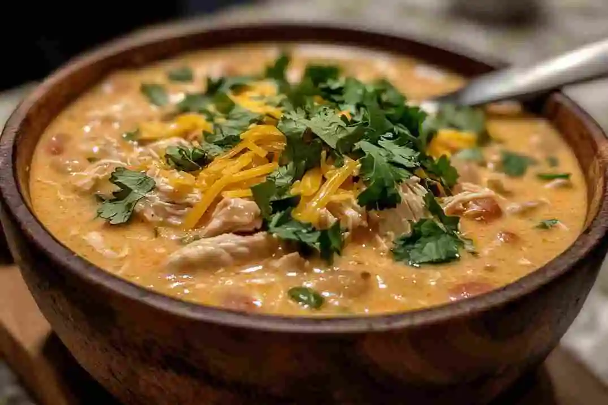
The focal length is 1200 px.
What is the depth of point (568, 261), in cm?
30.8
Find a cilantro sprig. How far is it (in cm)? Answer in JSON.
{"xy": [124, 194], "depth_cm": 35.0}
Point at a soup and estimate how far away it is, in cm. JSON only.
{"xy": [302, 185], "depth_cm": 33.7}
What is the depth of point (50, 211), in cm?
34.9
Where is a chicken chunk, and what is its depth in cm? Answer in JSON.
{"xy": [221, 251], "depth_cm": 32.6}
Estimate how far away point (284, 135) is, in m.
0.351
